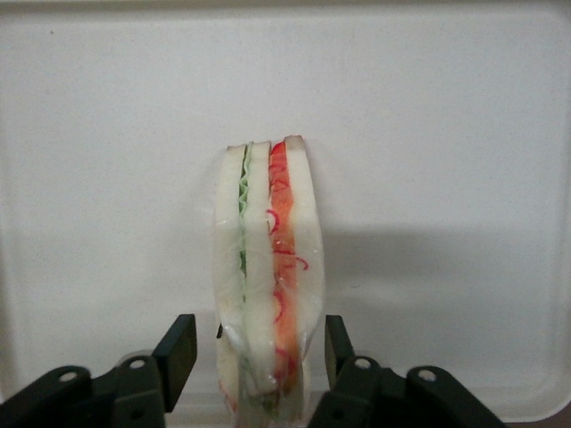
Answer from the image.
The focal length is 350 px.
Input: Depth to the point at <183, 402>, please. Round it.
Output: 0.23m.
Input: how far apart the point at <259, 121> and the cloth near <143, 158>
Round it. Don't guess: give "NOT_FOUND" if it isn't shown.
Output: NOT_FOUND
